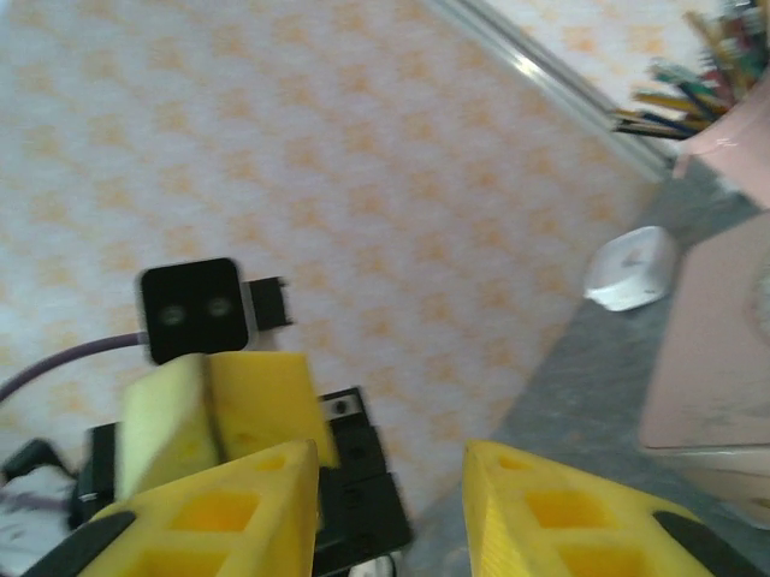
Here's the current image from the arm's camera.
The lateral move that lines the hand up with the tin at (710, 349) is 19.1 cm right.
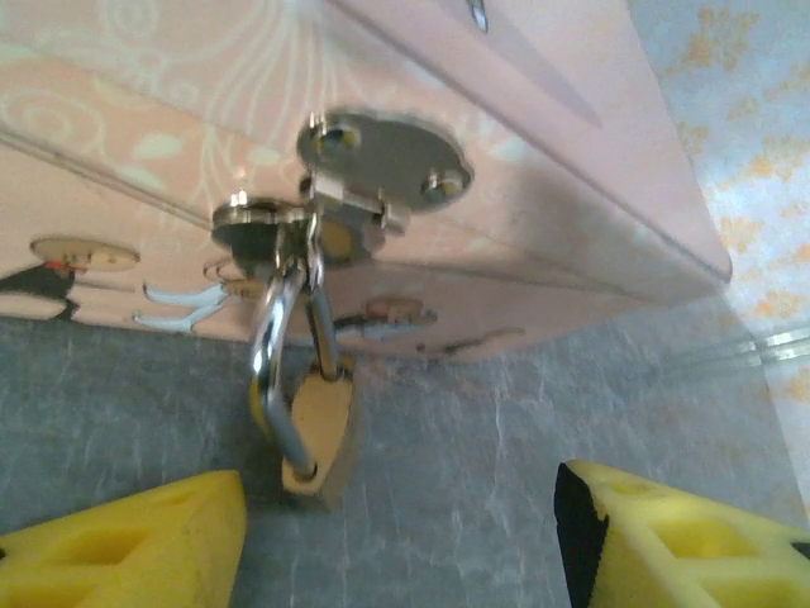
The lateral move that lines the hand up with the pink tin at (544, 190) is 1.9 cm right.
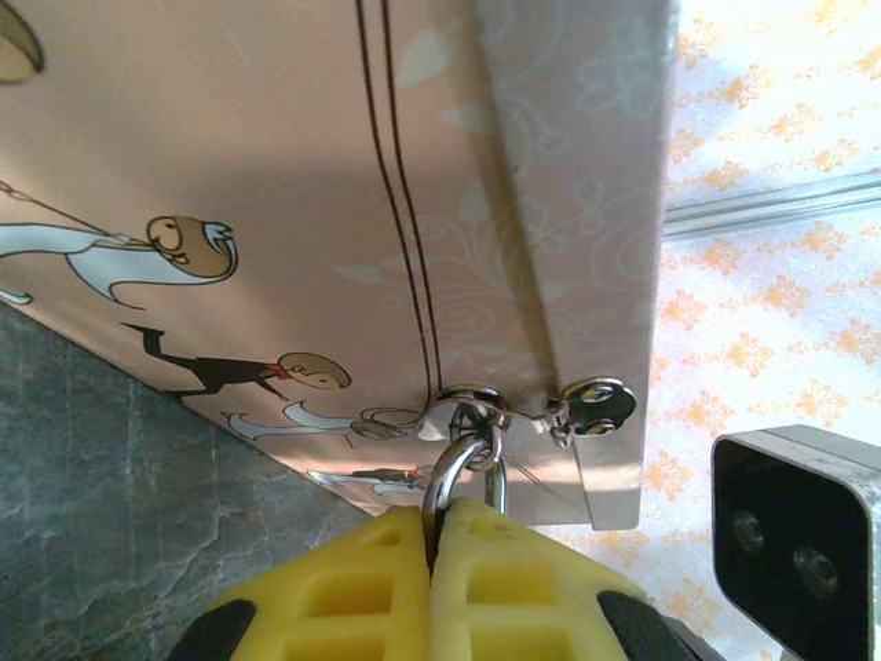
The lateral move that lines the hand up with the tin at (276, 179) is 1.7 cm left.
